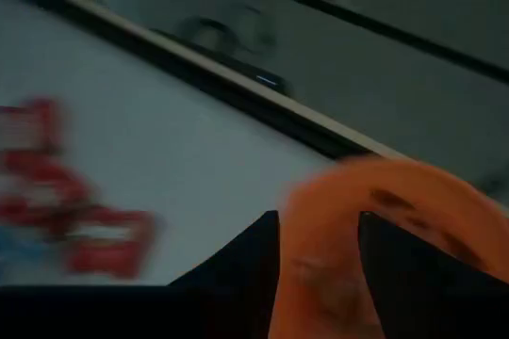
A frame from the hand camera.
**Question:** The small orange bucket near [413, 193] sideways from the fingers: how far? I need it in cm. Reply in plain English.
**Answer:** Just about 7 centimeters right.

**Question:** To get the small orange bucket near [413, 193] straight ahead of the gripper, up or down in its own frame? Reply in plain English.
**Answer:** It's down in the gripper's frame.

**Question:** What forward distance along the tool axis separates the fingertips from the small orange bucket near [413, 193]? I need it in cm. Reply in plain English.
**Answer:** About 9 centimeters, forward only.

